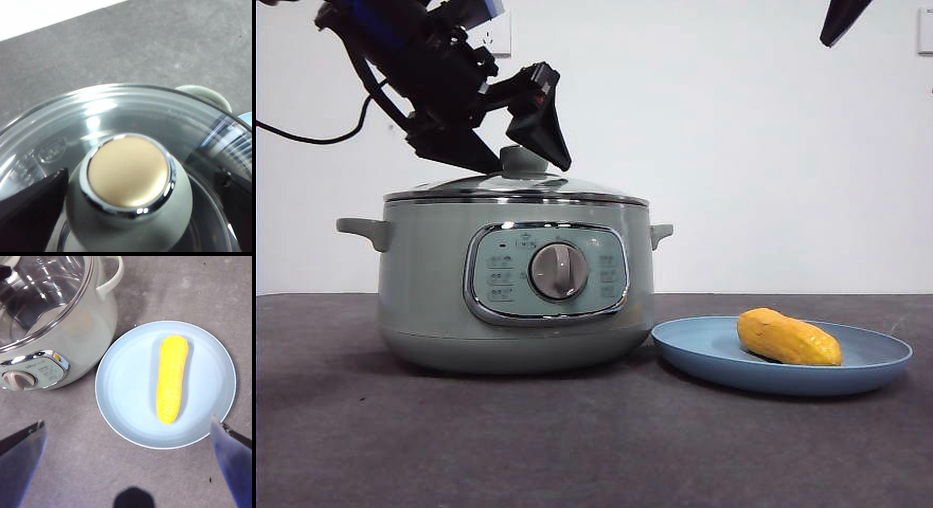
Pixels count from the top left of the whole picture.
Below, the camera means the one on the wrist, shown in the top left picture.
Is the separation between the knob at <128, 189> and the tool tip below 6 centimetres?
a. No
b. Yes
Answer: b
